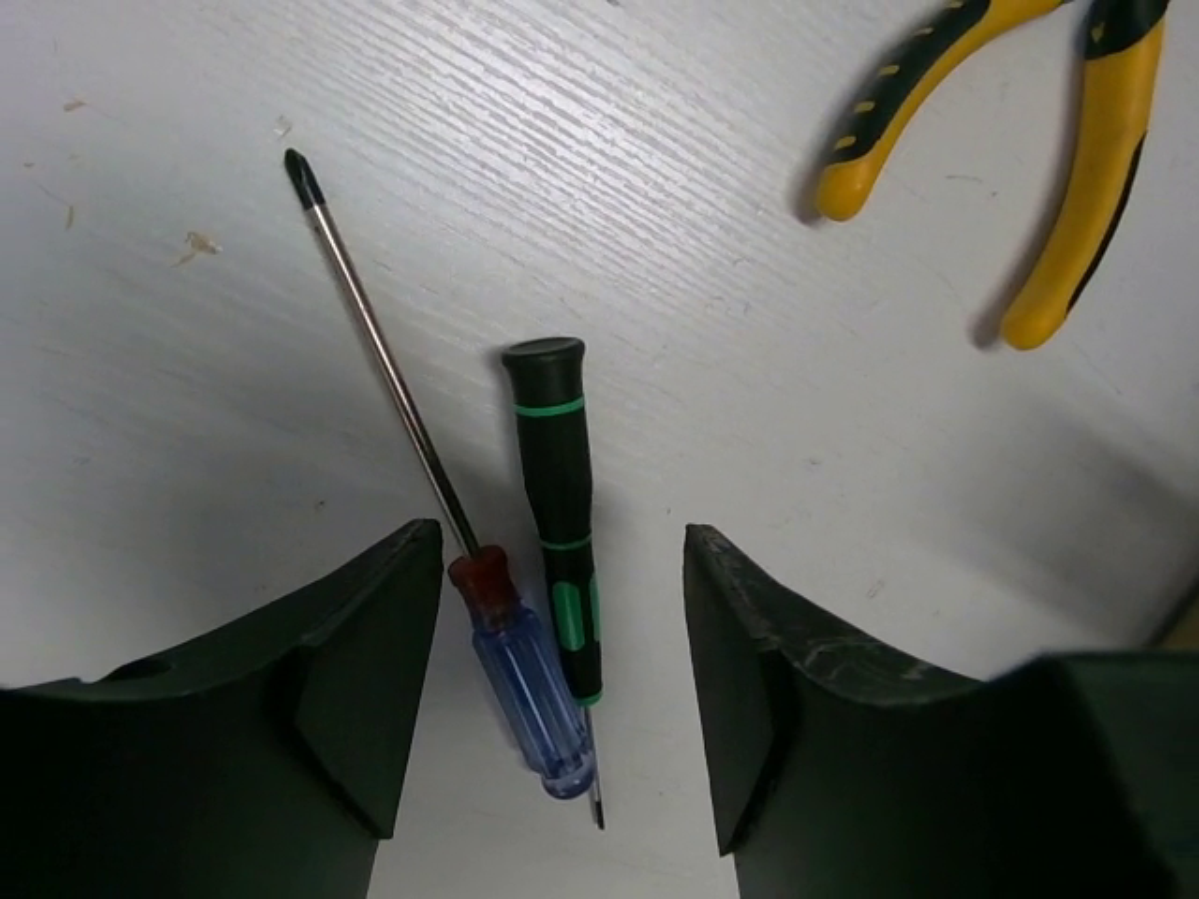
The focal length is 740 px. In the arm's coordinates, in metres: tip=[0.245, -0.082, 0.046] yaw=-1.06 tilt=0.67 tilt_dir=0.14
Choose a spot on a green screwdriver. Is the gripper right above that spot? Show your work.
Green screwdriver: pixel (544, 366)
Where the gripper would land: (533, 500)
Error right in the picture ≈ 0.002 m
Error up in the picture ≈ 0.032 m
Picture right, in the arm's axes = (cos(yaw), sin(yaw)) = (cos(-1.06), sin(-1.06)) = (0.489, -0.872)
Picture up, in the arm's axes = (-sin(yaw), cos(yaw)) = (0.872, 0.489)
Move = error right * picture right + error up * picture up = 0.002 * (0.489, -0.872) + 0.032 * (0.872, 0.489) = (0.029, 0.014) m
Goal = tip + move = (0.245, -0.082) + (0.029, 0.014) = (0.274, -0.068) m
Length of the move = sqrt(0.029^2 + 0.014^2) = 0.032 m
Lined up (within 0.02 m)? 0.032 >= 0.02, so no
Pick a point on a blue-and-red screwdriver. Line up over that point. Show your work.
Blue-and-red screwdriver: pixel (514, 647)
Where the gripper would land: (533, 500)
Error right in the picture ≈ -0.005 m
Error up in the picture ≈ -0.038 m
Picture right, in the arm's axes = (cos(yaw), sin(yaw)) = (cos(-1.06), sin(-1.06)) = (0.489, -0.872)
Picture up, in the arm's axes = (-sin(yaw), cos(yaw)) = (0.872, 0.489)
Move = error right * picture right + error up * picture up = -0.005 * (0.489, -0.872) + (-0.038) * (0.872, 0.489) = (-0.036, -0.014) m
Goal = tip + move = (0.245, -0.082) + (-0.036, -0.014) = (0.209, -0.096) m
Length of the move = sqrt((-0.036)^2 + (-0.014)^2) = 0.039 m
Lined up before moving (within 0.02 m)? 0.039 >= 0.02, so no
